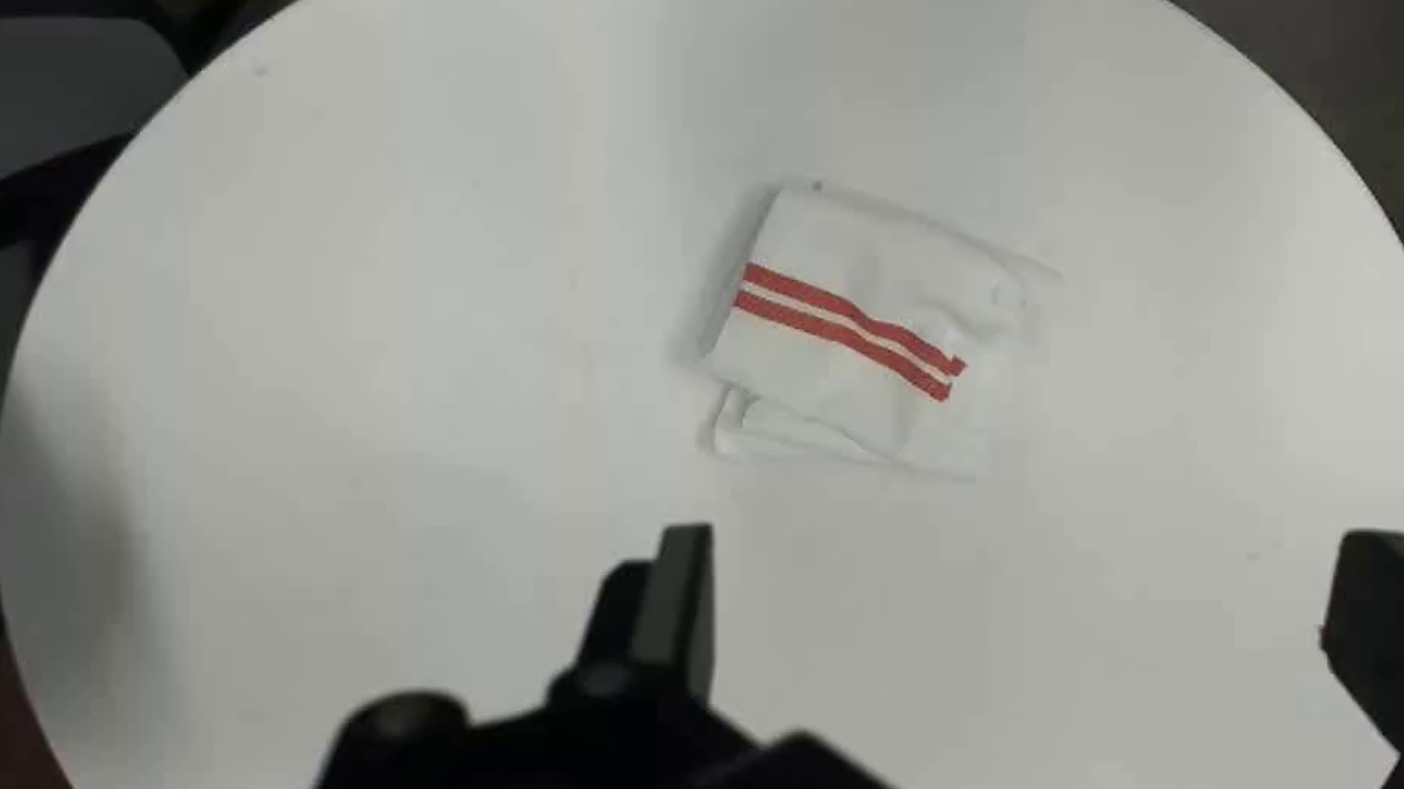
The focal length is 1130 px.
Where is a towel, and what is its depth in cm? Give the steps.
Position in the image: (834, 365)
Endpoints: (723, 303), (1002, 386)
Size in the image = sqrt((1002 - 723)^2 + (386 - 303)^2) = 291 px
True size: about 16.1 cm
Depth = focal length * true size / size in the image = 1130 * 16.1 / 291 = 62.5 cm
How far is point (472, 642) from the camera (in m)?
0.714
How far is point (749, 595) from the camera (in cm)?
70.2
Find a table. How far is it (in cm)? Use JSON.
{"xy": [360, 396], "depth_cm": 64.1}
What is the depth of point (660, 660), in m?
0.121
